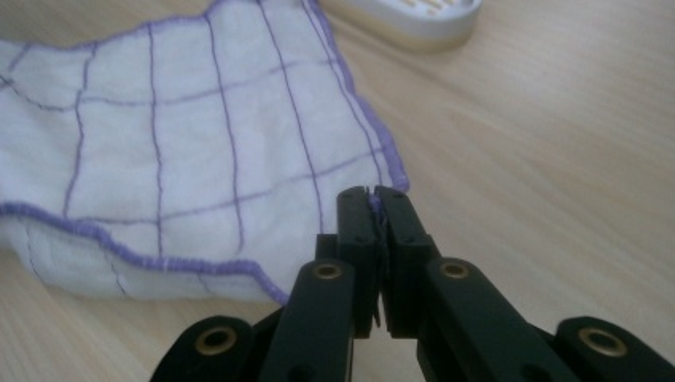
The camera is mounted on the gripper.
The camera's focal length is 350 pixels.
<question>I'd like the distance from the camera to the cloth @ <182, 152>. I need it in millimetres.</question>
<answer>200 mm</answer>
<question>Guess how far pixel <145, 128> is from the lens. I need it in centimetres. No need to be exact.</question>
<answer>21 cm</answer>
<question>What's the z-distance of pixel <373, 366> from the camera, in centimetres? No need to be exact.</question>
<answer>15 cm</answer>
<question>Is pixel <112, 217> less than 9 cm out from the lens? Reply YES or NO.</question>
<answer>NO</answer>
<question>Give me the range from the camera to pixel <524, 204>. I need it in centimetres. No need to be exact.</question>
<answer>18 cm</answer>
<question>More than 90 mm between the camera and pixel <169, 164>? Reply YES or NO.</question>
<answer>YES</answer>
